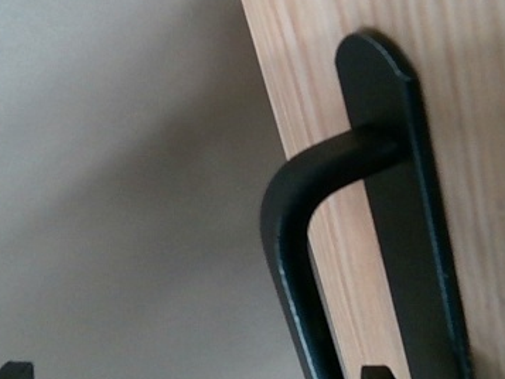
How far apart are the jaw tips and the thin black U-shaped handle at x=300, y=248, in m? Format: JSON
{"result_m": 0.056}
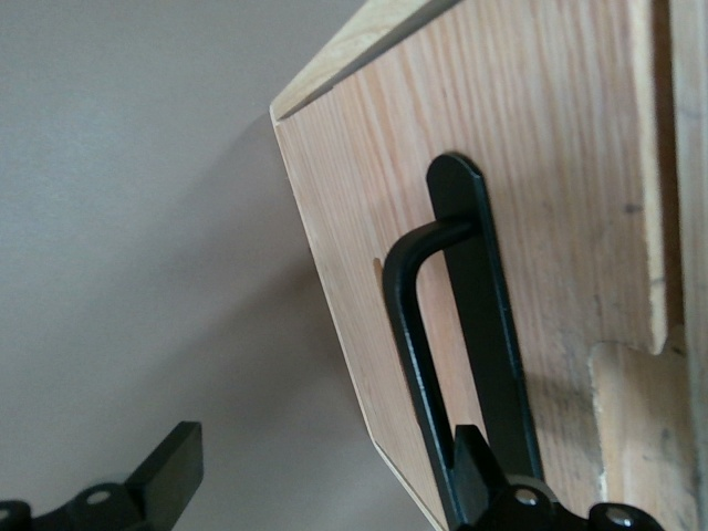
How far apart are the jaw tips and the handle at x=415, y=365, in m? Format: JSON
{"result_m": 0.044}
